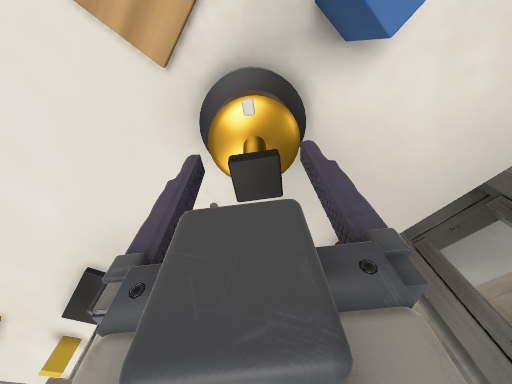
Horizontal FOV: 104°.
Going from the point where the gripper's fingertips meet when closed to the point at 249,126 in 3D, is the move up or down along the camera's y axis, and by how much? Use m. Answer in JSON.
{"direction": "up", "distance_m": 0.031}

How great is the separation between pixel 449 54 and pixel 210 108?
0.871 ft

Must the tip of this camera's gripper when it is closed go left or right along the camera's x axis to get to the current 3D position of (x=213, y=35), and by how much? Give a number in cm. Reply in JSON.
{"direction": "left", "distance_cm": 3.8}

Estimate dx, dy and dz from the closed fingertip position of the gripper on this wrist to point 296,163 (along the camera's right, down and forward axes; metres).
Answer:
(0.062, -0.012, 0.121)

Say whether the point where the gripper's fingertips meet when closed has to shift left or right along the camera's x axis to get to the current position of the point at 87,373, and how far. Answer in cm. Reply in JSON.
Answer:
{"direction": "left", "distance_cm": 3.3}

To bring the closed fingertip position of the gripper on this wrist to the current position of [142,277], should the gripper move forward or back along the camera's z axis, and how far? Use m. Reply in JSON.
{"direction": "back", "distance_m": 0.104}

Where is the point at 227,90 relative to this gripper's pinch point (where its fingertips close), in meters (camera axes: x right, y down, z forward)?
(-0.025, -0.076, 0.041)

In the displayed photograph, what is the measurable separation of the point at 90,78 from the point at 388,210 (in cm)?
45.7

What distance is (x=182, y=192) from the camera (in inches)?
4.69

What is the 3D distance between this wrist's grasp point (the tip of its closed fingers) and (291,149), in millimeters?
51

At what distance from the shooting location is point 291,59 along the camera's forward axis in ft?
0.703

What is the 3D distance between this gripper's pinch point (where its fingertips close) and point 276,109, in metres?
0.049

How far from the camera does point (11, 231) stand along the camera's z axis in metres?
0.343

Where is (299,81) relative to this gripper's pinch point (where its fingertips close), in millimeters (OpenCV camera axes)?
(53, -96, 61)

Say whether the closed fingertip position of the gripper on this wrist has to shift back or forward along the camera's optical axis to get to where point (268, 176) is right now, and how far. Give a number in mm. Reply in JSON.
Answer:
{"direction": "back", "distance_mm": 25}

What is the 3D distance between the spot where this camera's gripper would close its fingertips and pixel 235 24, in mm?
139

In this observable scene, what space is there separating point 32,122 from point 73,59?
0.103 m

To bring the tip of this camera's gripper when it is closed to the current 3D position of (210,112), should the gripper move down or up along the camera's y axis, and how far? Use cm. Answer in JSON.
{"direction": "up", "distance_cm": 5.8}

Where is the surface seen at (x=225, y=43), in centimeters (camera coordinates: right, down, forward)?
(-3.1, -15.1, 20.4)

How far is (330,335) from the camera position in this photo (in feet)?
0.087
